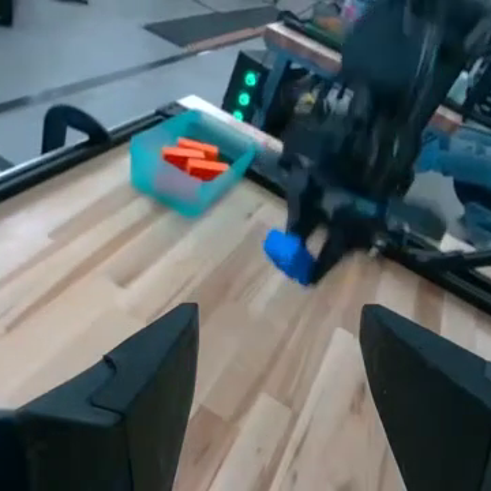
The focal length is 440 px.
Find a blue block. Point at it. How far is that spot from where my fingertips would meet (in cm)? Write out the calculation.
Where the fingertips would meet: at (288, 326), depth ≈ 11.0 cm
Blue block: at (285, 247), depth ≈ 37.2 cm
Ahead = object depth - fingertip depth = 37.2 - 11.0 = 26.2 cm
Right of the fingertips ≈ 2.2 cm
Down from the fingertips ≈ -2.1 cm
Distance = √(ahead² + right² + down²) = √(26.2² + 2.2² + (-2.1)²) = 26.4 cm
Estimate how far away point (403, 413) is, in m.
0.085
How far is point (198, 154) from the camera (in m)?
0.667
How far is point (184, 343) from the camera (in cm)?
8.5
